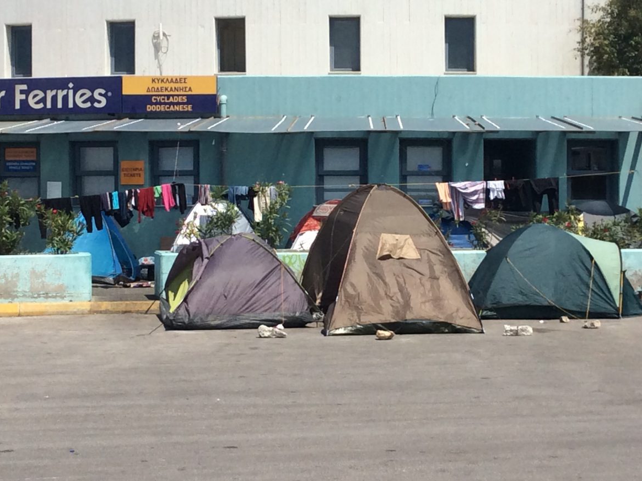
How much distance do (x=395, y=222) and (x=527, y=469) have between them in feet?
23.1

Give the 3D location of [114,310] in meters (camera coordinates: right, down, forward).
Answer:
(-3.33, 1.12, 13.61)

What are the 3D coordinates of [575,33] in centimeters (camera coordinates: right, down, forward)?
(654, -533, 2167)

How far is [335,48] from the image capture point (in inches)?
840

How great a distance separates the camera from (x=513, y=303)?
12.5 m

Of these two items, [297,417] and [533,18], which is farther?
[533,18]

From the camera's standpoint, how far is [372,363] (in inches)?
366

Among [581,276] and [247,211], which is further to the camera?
[247,211]

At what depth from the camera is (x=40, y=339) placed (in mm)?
11181

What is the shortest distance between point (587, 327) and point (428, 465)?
6.90 meters

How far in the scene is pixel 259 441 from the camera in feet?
20.4

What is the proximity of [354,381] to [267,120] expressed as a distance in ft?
36.1

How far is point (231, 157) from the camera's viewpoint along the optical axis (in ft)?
61.1

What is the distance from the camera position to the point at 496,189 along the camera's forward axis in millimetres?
16530

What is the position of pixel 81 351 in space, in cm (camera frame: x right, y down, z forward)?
(-291, 135, 1024)

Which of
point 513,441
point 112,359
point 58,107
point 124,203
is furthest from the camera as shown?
point 58,107

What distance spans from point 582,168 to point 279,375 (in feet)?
41.9

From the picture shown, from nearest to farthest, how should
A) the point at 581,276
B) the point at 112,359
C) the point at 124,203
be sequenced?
1. the point at 112,359
2. the point at 581,276
3. the point at 124,203

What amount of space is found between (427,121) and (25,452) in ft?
44.7

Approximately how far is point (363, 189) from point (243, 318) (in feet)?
9.12

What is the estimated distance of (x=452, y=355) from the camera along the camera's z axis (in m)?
9.82

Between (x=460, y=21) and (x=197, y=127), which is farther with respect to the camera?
(x=460, y=21)

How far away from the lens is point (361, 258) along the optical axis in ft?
39.0
